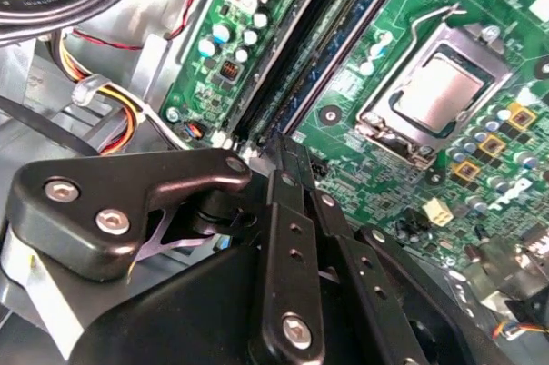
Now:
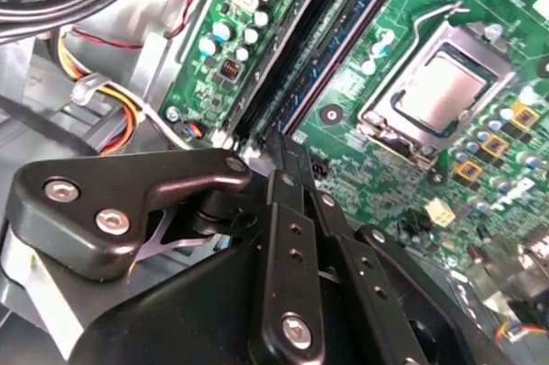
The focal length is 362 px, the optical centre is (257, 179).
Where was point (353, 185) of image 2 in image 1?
[351, 185]
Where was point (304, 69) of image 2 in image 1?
[303, 70]
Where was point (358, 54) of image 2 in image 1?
[356, 56]
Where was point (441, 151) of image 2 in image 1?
[439, 151]
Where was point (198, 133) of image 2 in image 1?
[198, 134]
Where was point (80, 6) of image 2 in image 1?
[81, 9]
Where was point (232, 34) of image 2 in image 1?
[231, 35]
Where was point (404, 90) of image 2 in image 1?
[402, 91]
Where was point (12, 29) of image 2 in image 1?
[14, 31]
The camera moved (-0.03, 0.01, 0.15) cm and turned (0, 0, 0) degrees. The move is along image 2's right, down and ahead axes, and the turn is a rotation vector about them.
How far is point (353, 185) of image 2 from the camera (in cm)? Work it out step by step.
In image 1: (351, 185)
Lens distortion: small
With the camera's turn undone = (351, 185) rotated by (0, 0, 0) degrees = (351, 185)
Parallax in x = 351 - 353 = -2 px, too small to triangulate
Depth ≈ 21.7 cm
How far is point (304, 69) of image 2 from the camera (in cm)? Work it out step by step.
In image 1: (303, 70)
Lens distortion: small
With the camera's turn undone = (303, 70) rotated by (0, 0, 0) degrees = (303, 70)
Parallax in x = 303 - 304 = -1 px, too small to triangulate
Depth ≈ 17.8 cm
